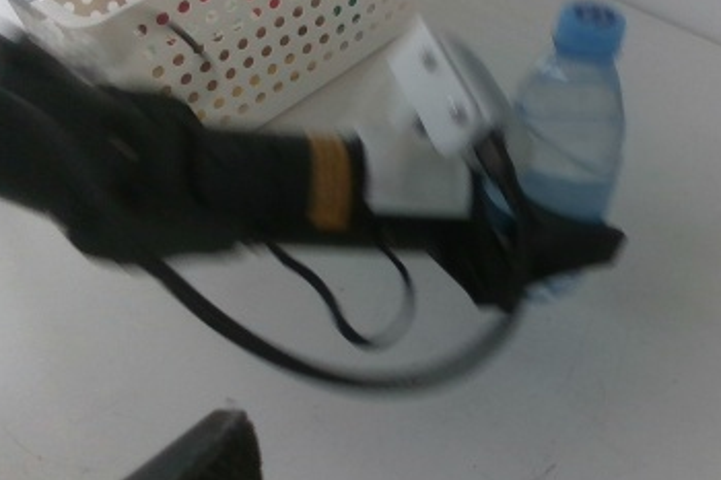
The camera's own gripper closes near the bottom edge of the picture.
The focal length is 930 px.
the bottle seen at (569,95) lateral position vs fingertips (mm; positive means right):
26
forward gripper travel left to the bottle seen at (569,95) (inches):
12.5
